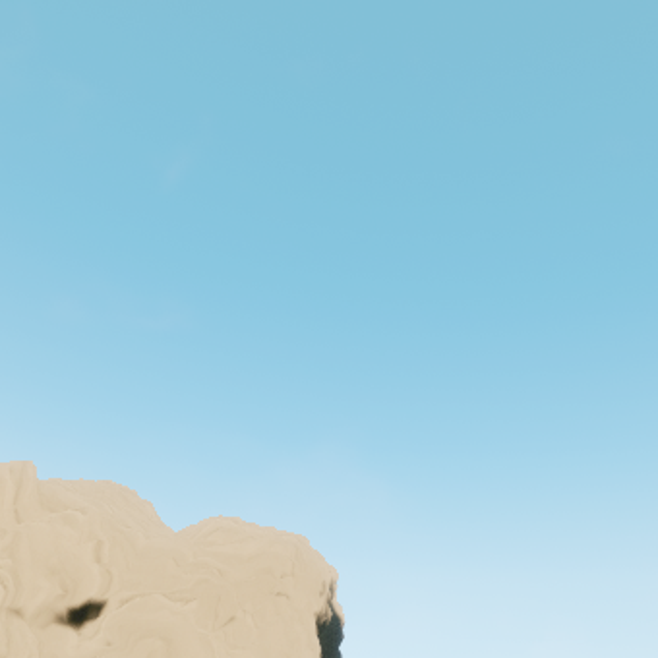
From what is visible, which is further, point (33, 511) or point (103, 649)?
point (33, 511)

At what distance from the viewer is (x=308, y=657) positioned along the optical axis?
3329 cm

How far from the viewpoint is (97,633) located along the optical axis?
1327 inches

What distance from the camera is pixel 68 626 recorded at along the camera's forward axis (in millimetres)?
33997

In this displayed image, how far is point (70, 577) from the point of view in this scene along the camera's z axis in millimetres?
34806

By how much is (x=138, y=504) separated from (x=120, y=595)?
25.5m

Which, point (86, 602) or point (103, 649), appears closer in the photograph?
point (103, 649)

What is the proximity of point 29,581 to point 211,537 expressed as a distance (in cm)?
1176

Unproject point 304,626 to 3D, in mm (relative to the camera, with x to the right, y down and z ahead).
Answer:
(-1230, 17374, 35386)

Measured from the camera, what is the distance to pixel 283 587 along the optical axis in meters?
36.3

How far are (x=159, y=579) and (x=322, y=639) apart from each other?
13.3m

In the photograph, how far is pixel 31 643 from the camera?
106ft

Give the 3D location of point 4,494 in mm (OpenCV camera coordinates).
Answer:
(-20353, 10821, 40170)

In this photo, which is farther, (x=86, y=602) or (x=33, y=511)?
(x=33, y=511)

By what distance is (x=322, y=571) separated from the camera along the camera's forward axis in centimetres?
4021

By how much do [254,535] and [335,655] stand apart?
1052cm

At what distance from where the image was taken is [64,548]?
36221 millimetres

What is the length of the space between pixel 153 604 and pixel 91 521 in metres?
7.36

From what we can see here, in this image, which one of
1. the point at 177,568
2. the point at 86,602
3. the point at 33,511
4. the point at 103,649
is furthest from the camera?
the point at 33,511

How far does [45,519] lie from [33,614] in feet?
18.7

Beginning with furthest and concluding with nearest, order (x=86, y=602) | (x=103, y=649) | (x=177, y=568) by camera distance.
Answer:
(x=177, y=568) → (x=86, y=602) → (x=103, y=649)

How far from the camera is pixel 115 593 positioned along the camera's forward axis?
3532 cm

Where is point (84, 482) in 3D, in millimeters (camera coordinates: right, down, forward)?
(-22545, 14831, 58729)
